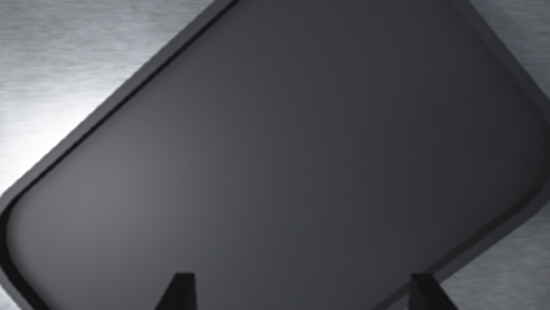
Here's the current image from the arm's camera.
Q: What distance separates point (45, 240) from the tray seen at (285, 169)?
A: 148 millimeters
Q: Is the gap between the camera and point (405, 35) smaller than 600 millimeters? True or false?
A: True
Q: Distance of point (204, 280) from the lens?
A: 255 millimeters
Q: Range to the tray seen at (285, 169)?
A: 243 millimeters
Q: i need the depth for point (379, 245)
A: 244 millimeters
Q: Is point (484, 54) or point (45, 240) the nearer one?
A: Point (484, 54)
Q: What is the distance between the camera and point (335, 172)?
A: 241 millimeters
